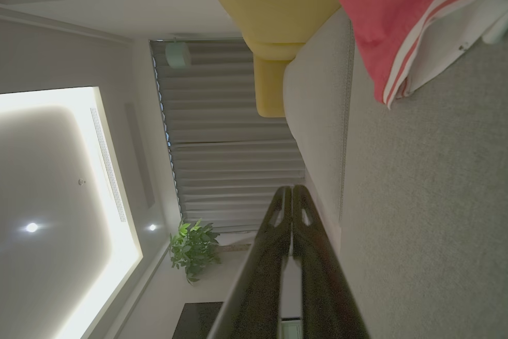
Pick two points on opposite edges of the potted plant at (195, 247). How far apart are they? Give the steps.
Real size ≈ 72.1 cm
Edges: (172, 266), (215, 232)
Apparent size = √((215 - 172)² + (266 - 232)²) = 55 px
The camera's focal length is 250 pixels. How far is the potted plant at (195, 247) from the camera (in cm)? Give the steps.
Distance = focal length × real size / apparent size = 250 × 72.1 / 55 = 327.7 cm
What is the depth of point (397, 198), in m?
0.225
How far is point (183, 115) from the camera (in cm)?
366.8
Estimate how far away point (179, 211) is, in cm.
410.6
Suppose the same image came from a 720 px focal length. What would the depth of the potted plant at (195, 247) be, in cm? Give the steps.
Distance = focal length × real size / apparent size = 720 × 72.1 / 55 = 943.9 cm
